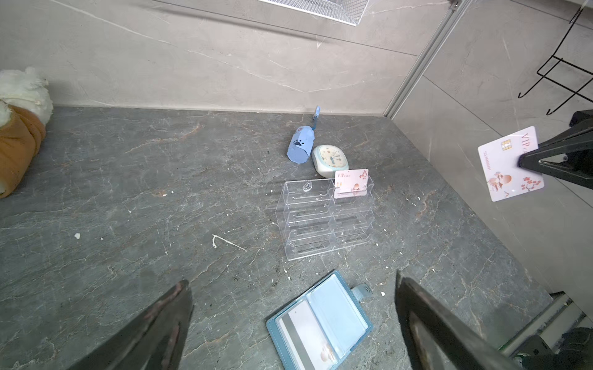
<question>Is the card at (511, 180) leftwards compared to the claw? Return a boolean.</question>
<answer>False</answer>
<question>lateral offset of the rack at (311, 235) from the gripper fingers? Tell me briefly.</question>
<answer>For the rack at (311, 235): 3.6 cm right.</answer>
<question>how far in front of the tool tip is the rack at (311, 235), along the approach
Tell me briefly.</question>
<answer>Around 27.0 cm to go.</answer>
